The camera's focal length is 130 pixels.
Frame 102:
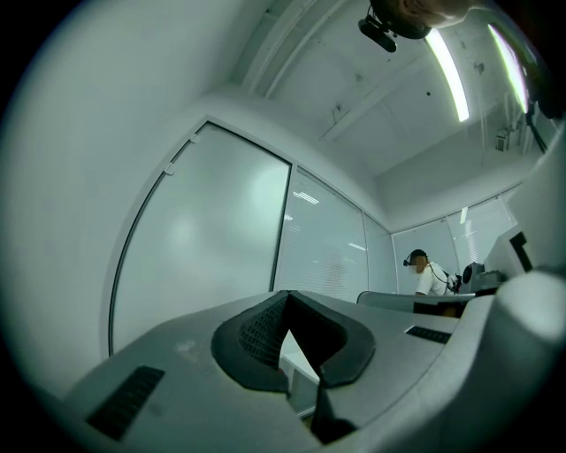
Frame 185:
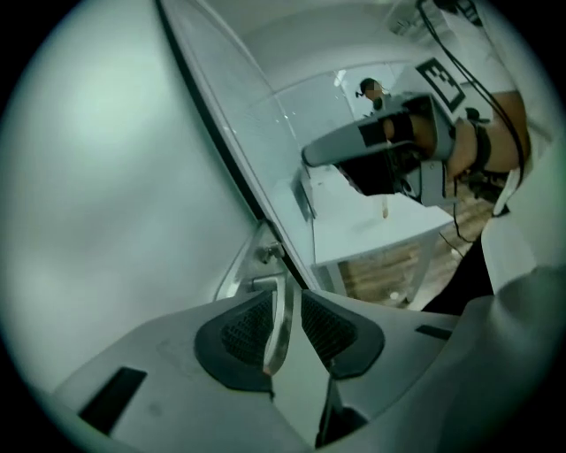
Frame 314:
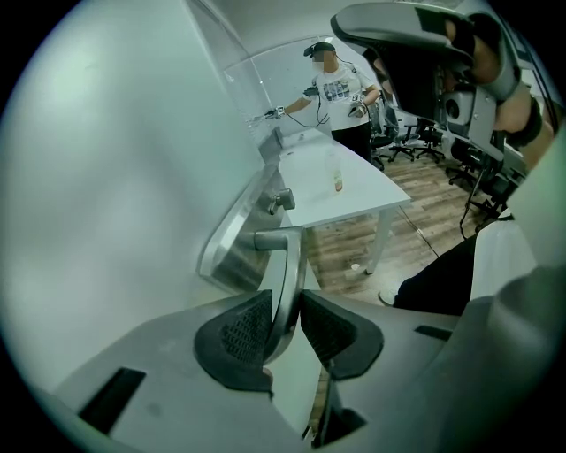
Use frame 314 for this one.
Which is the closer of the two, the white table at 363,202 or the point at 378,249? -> white table at 363,202
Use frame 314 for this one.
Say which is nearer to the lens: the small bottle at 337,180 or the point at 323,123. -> small bottle at 337,180
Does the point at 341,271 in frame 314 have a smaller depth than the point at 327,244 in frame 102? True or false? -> True.
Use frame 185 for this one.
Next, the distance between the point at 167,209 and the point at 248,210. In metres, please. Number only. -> 0.15
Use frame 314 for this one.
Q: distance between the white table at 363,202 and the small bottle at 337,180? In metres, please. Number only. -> 0.14
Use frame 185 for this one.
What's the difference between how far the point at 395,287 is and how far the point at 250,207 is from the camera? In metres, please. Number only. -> 0.60
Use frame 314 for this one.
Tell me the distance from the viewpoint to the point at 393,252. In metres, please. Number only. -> 0.97
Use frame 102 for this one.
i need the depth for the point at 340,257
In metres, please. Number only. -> 1.30
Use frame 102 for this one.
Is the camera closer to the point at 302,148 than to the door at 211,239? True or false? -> False.
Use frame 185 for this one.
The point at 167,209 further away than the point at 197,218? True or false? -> False.
